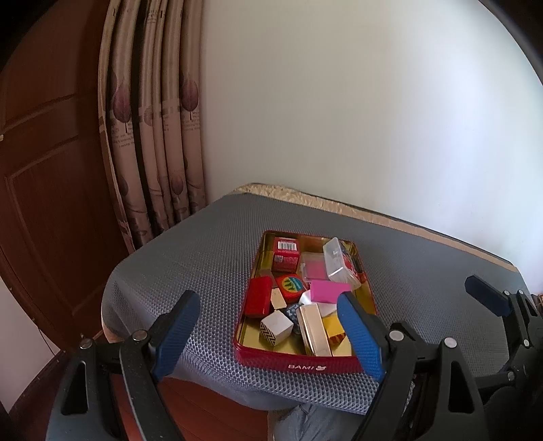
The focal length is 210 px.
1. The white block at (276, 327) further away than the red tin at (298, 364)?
yes
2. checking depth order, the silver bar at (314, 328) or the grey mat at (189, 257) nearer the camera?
the silver bar
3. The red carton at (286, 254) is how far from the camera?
about 14.1 in
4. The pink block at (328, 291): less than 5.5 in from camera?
no
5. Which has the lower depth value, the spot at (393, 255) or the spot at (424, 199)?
the spot at (393, 255)
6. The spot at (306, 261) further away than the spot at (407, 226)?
no
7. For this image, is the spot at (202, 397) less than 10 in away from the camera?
no
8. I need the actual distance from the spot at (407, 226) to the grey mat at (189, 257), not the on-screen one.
about 24.2 in
